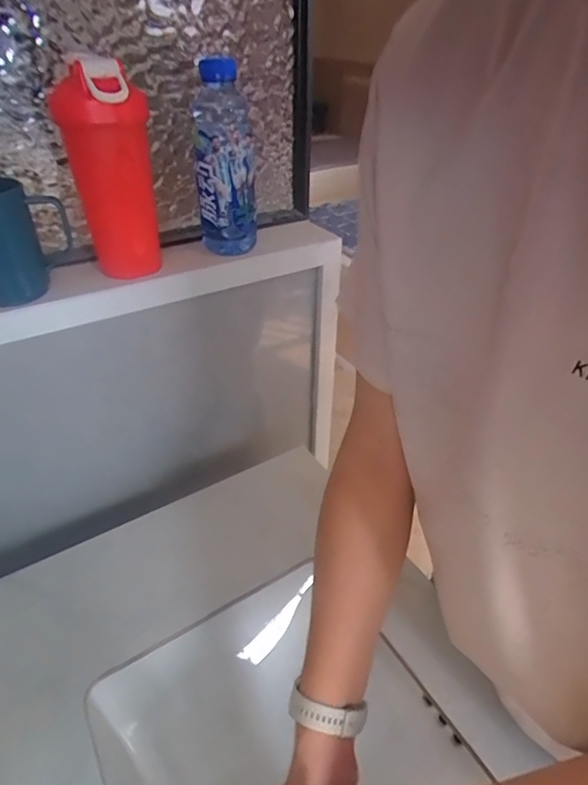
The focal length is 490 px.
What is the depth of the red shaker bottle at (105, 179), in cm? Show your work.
Opposite edges: (81, 54), (152, 274)
Actual span ~ 24.9 cm
Span in the image = sqrt((152 - 81)**2 + (274 - 54)**2) = 231 px
Distance = focal length * actual span / span in the image = 490 * 24.9 / 231 = 52.8 cm
